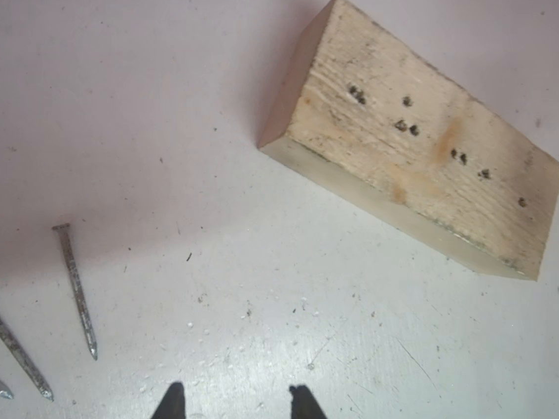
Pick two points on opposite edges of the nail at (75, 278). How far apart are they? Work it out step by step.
True span: about 6.4 cm
Opposite edges: (60, 225), (97, 351)
Apparent span = sqrt((97 - 60)^2 + (351 - 225)^2) = 131 px
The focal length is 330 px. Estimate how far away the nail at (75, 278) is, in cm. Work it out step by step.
Depth = focal length * true span / apparent span = 330 * 6.4 / 131 = 16.1 cm
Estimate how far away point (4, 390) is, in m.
0.160
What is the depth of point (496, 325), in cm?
26.2
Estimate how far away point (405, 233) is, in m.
0.234
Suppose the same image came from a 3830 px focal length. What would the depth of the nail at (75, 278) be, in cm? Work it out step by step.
Depth = focal length * true span / apparent span = 3830 * 6.4 / 131 = 187.1 cm
